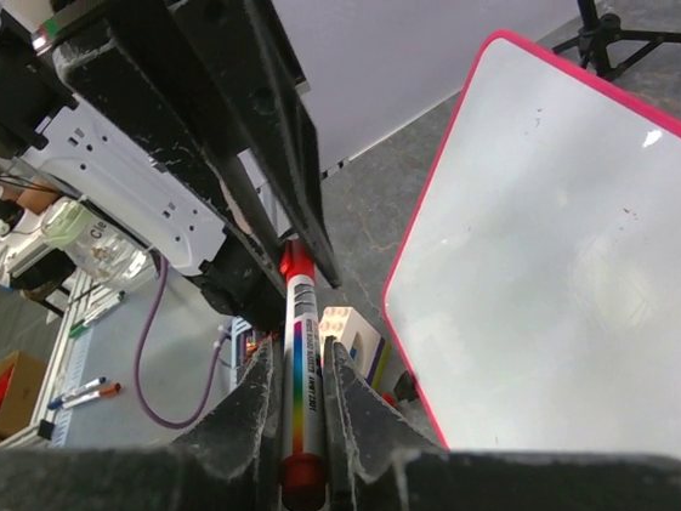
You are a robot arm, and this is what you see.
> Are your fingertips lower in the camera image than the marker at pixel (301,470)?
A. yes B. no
B
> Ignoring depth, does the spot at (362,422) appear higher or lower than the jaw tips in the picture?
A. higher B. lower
B
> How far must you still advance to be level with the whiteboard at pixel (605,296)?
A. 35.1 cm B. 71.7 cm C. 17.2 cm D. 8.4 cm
D
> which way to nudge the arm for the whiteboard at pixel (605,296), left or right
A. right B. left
A
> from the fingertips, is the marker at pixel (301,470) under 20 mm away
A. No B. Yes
A
